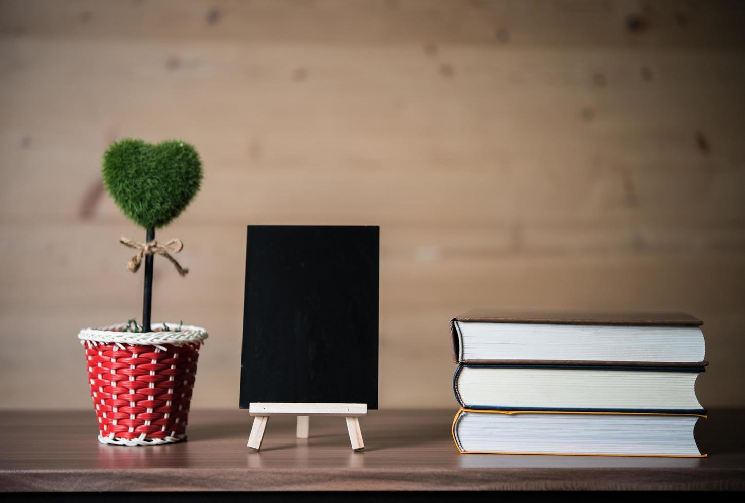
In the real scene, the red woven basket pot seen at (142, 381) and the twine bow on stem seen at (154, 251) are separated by 0.089 m, point to point.
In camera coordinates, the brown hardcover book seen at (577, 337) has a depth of 0.610 m.
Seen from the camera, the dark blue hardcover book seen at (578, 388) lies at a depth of 0.606 m.
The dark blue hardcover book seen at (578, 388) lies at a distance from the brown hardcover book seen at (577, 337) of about 0.031 m.
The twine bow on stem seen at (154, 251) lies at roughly 0.656 m from the camera.
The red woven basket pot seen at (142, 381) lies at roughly 0.632 m from the camera.
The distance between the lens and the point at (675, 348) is 0.609 m.
